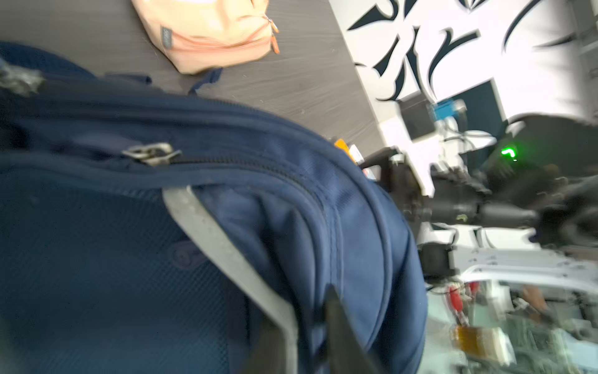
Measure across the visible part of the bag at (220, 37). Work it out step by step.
Real size ≈ 20.9 cm
Endpoints: (149, 37), (274, 37)
Apparent size = 274 - 149 = 125 px
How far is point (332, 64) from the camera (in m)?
0.586
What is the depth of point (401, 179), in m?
0.219
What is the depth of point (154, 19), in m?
0.260
